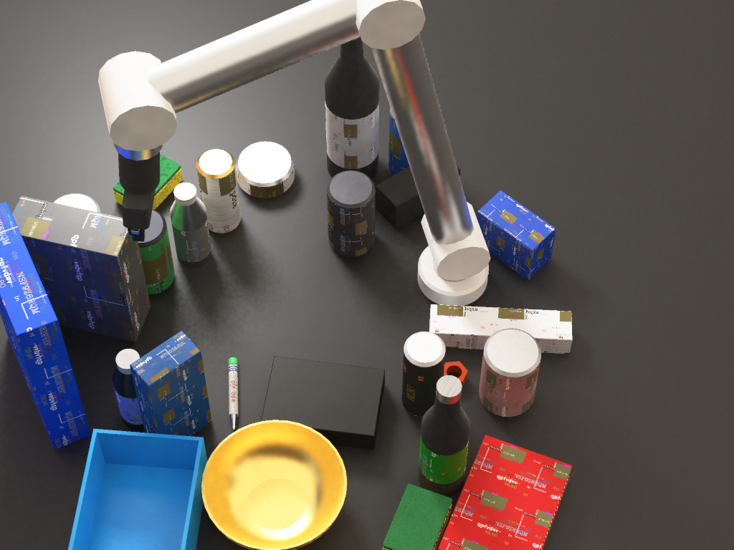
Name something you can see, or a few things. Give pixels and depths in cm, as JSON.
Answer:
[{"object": "bowl", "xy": [274, 485], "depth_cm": 206.6}, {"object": "can", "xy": [421, 371], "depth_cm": 203.0}]

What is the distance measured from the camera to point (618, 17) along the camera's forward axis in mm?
2543

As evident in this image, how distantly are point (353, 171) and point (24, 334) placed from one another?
54.9 cm

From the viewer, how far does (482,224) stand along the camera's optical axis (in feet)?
7.365

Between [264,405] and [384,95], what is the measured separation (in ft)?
1.937

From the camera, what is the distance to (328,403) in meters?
2.097

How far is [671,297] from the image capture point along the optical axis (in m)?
2.239

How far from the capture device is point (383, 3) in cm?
171.0

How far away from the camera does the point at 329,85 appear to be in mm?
2203

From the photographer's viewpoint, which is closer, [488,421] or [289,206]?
[488,421]

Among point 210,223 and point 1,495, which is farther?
point 210,223

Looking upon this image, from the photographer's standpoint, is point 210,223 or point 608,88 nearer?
point 210,223

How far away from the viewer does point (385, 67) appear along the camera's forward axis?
1.827m

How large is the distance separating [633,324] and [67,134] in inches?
34.71

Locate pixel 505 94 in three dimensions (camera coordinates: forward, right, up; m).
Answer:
(2.451, 0.212, 0.275)

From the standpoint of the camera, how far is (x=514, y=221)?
2223 millimetres

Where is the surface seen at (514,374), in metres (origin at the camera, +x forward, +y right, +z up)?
(2.040, 0.187, -0.126)

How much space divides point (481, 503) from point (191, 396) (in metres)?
0.391
